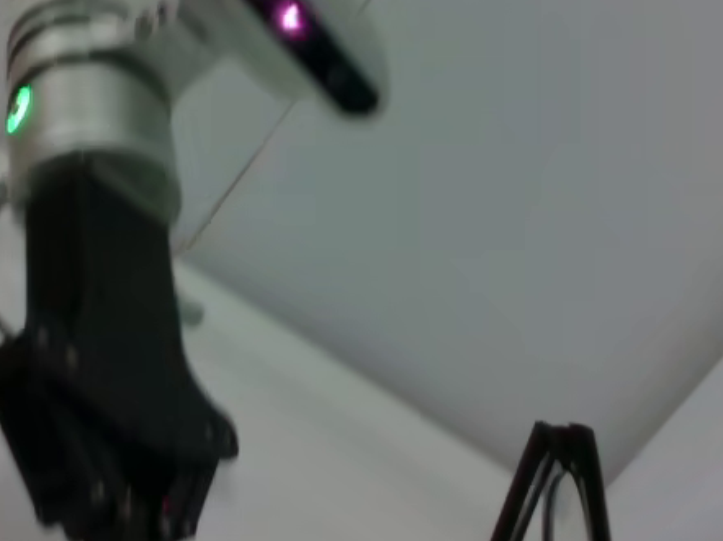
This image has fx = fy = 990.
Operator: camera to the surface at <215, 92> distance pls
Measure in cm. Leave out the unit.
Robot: 68.4
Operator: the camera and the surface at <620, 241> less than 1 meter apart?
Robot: Yep.
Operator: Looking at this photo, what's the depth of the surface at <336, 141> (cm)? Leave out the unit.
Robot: 69.5
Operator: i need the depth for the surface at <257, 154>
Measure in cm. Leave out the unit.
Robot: 70.3
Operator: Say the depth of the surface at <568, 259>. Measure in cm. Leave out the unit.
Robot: 74.8
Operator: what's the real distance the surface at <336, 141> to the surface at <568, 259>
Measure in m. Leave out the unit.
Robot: 0.198
